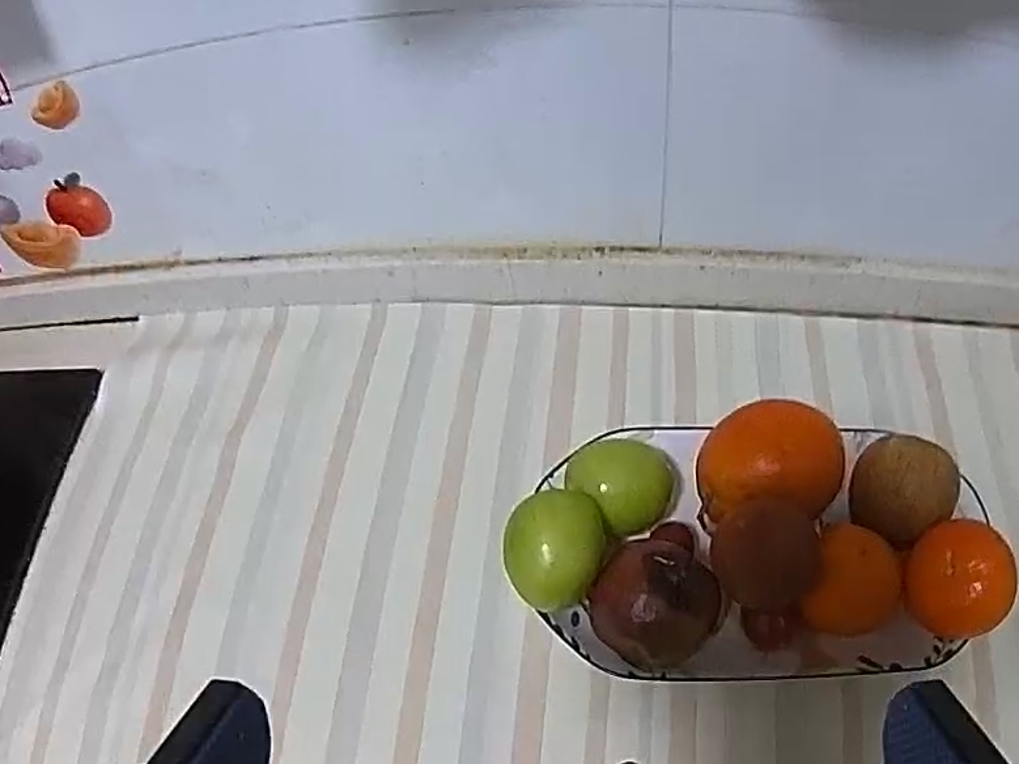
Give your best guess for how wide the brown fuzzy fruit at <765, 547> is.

Something like 5.4 cm.

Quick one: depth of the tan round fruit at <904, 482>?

About 41.6 cm from the camera.

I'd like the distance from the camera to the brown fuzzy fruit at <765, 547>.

Around 37.8 cm.

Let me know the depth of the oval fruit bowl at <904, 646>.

Looks like 40.8 cm.

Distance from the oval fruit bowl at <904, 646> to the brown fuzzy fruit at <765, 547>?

Approximately 11.3 cm.

